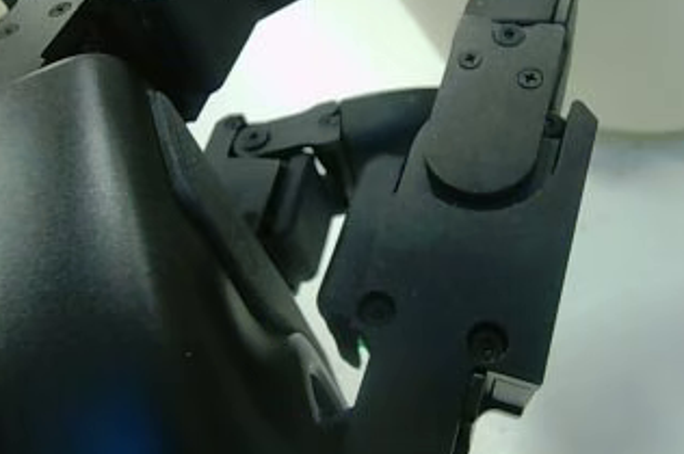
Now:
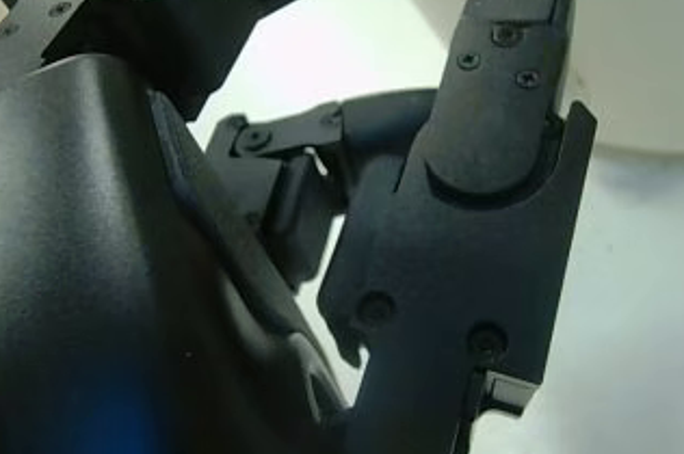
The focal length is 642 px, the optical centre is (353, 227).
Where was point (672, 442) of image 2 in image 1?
[644, 417]
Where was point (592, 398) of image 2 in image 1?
[566, 377]
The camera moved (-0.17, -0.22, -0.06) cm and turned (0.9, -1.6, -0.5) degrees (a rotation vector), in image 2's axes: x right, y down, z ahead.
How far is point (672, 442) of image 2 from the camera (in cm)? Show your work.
In image 1: (644, 417)
Lens distortion: small
Without the rotation = (644, 417) rotated by (-0.9, 1.6, 0.5) degrees = (666, 433)
Parallax in y = 433 - 442 = -9 px, too small to triangulate
Estimated depth: about 14.5 cm
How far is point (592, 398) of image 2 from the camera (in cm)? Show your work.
In image 1: (566, 377)
Lens distortion: small
Without the rotation = (566, 377) rotated by (-0.9, 1.6, 0.5) degrees = (586, 391)
Parallax in y = 391 - 398 = -7 px, too small to triangulate
Estimated depth: about 16.4 cm
